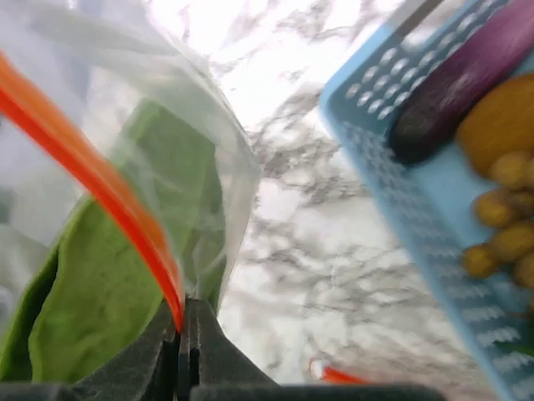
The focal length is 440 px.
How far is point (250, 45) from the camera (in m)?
0.478
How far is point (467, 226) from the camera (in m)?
0.306
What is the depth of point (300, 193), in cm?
41.9
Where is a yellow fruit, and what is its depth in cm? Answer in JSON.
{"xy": [480, 263], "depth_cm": 26.6}
